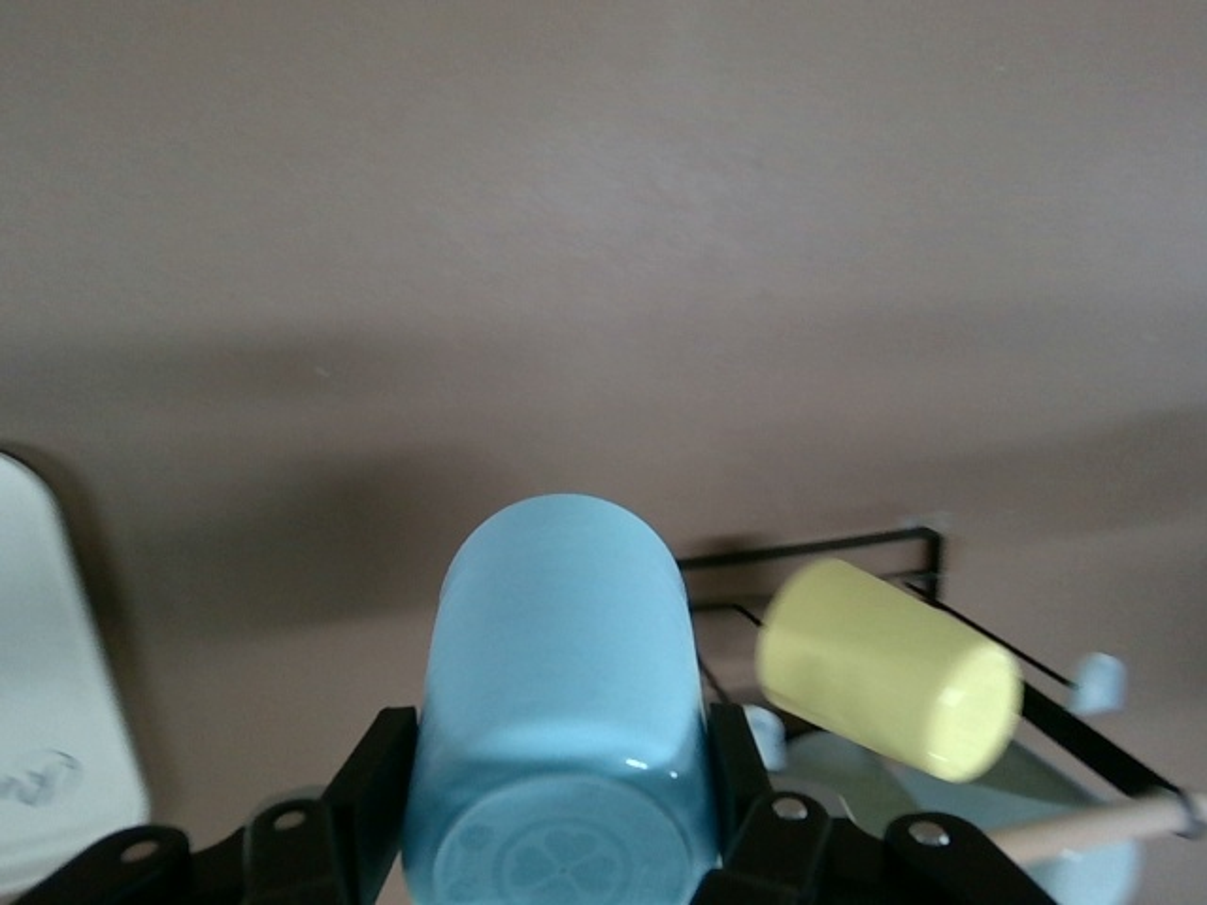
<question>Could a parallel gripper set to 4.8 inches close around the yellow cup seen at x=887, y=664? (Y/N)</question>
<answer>Y</answer>
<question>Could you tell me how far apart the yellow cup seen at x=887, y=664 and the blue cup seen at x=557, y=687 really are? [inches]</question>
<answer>8.0 inches</answer>
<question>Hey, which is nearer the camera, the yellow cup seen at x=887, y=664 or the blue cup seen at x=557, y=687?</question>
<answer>the blue cup</answer>
